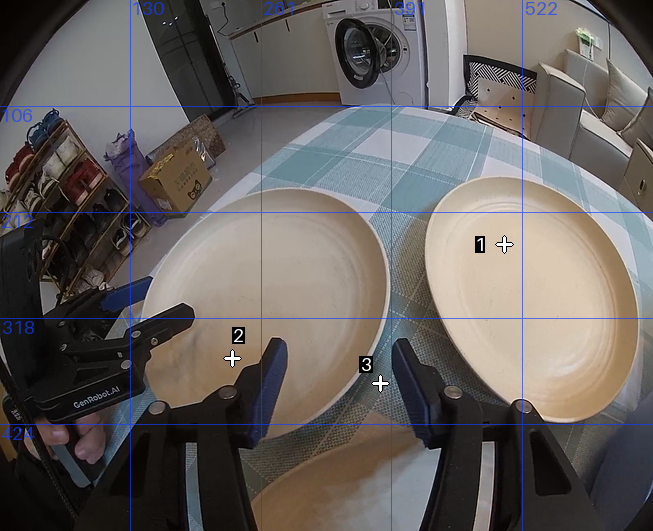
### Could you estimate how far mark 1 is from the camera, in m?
0.160 m or so.

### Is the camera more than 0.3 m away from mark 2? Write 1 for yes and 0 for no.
0

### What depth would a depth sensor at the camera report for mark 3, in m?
About 0.134 m.

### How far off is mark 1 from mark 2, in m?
About 0.216 m, straight-line.

